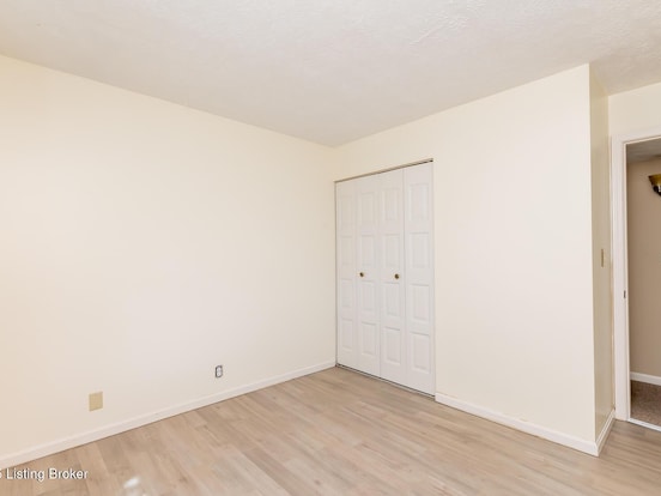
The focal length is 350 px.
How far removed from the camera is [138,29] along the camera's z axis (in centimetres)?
194

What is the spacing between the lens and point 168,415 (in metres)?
2.84

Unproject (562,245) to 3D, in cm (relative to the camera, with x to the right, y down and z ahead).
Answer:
(160, -2, 232)

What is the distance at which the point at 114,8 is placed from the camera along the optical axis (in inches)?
69.8

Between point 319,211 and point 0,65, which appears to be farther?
point 319,211

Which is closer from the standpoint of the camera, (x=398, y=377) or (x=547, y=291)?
(x=547, y=291)

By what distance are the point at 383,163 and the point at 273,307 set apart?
186cm

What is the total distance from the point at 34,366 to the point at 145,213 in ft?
4.03

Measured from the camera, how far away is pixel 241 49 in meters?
2.11

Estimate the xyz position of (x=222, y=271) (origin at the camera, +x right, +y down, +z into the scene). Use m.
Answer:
(-0.98, 0.21, 3.19)

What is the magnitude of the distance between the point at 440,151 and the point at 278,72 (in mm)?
1525

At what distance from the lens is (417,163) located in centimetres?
327

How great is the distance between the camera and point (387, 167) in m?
3.51

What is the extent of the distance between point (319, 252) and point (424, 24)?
8.41 feet

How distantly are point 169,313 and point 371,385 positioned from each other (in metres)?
2.02

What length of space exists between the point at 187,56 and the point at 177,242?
1.41 meters

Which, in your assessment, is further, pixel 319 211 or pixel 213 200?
pixel 319 211

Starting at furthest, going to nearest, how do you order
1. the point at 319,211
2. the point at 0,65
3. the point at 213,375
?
the point at 319,211 → the point at 213,375 → the point at 0,65

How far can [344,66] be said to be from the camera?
2.29 metres

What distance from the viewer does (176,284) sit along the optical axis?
9.59 ft

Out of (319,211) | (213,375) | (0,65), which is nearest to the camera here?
(0,65)

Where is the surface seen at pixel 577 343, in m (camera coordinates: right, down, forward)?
(1.66, 0.64, 2.26)

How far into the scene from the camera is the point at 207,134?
312 centimetres
